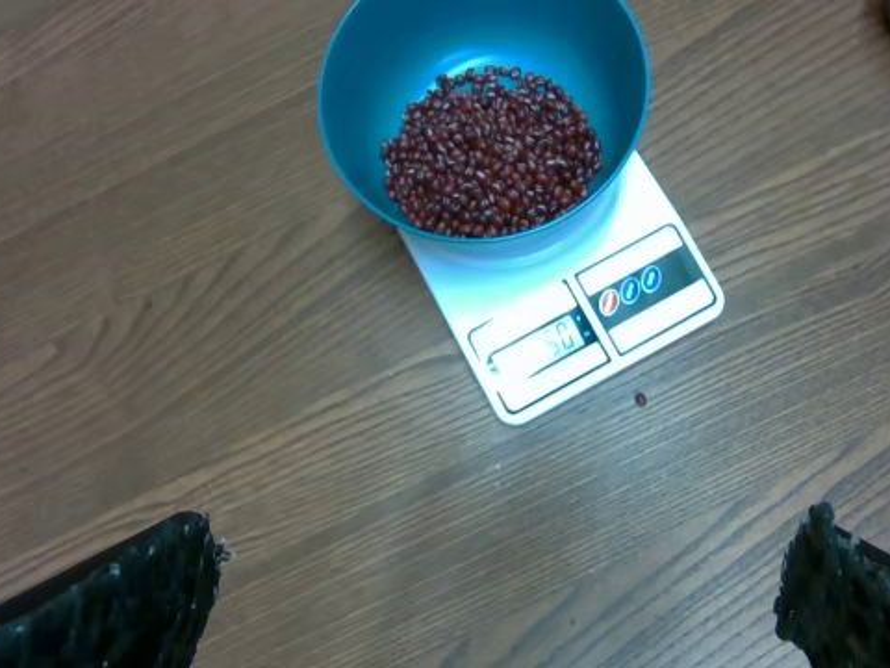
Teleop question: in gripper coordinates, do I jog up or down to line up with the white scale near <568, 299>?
Move the gripper down.
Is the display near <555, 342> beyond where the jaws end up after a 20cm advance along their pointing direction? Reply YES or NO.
YES
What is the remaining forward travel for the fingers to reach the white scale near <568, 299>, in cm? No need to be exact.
About 26cm.
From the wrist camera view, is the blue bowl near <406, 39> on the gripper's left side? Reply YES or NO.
YES
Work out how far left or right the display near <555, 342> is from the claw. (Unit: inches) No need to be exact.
My estimate is 1in to the right.
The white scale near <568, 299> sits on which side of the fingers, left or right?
Right, I think.
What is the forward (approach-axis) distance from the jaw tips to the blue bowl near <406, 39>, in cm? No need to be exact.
About 32cm along the axis.
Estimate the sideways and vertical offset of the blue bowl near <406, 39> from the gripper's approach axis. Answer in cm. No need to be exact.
Move 6cm to the left and 7cm up.
